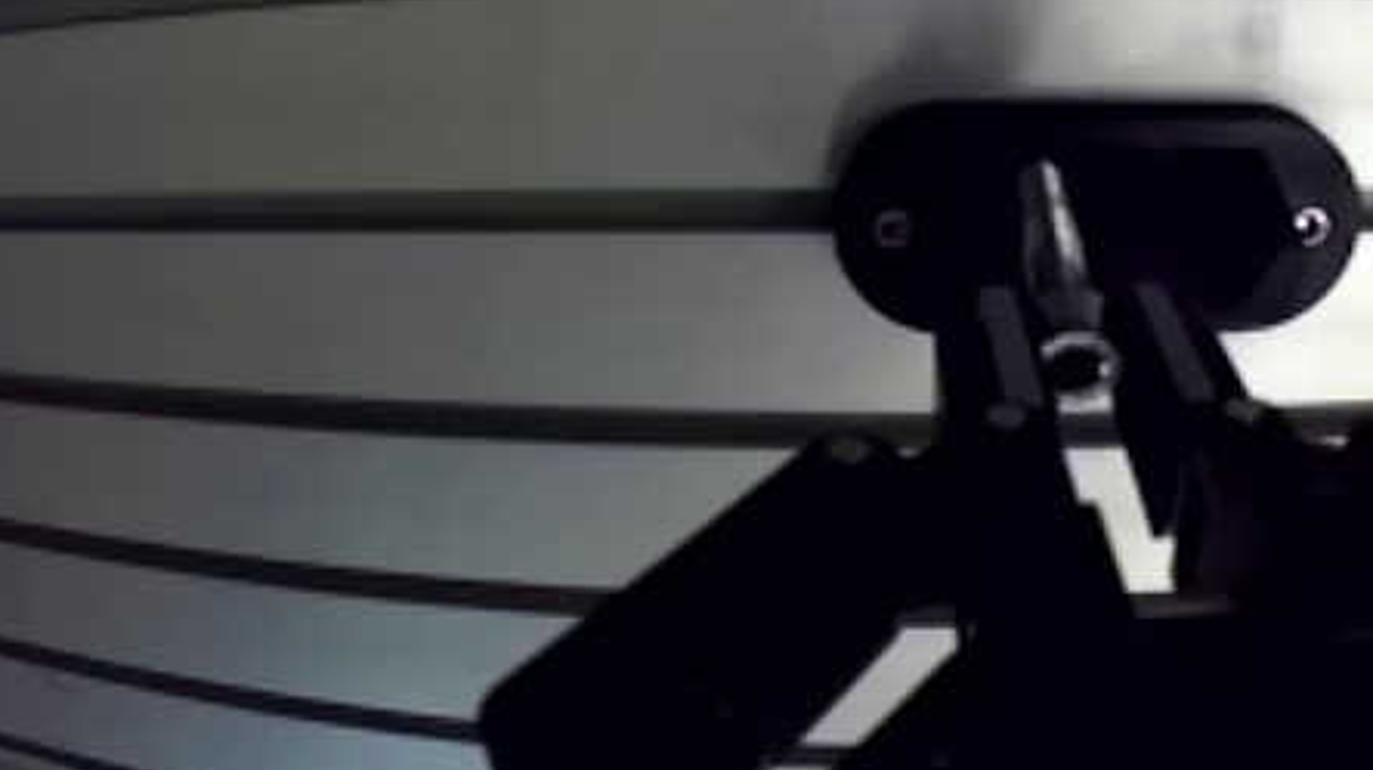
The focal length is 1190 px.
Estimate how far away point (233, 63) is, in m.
0.226
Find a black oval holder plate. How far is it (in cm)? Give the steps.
Location: (1213, 196)
Opposite edges: (833, 216), (1359, 216)
Size in the image = 1359 - 833 = 526 px
Real size: about 10.3 cm
Distance from the camera = focal length * real size / size in the image = 1190 * 10.3 / 526 = 23.3 cm
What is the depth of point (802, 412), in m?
0.250
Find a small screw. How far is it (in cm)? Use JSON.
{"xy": [1312, 221], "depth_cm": 22.1}
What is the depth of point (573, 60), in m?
0.225
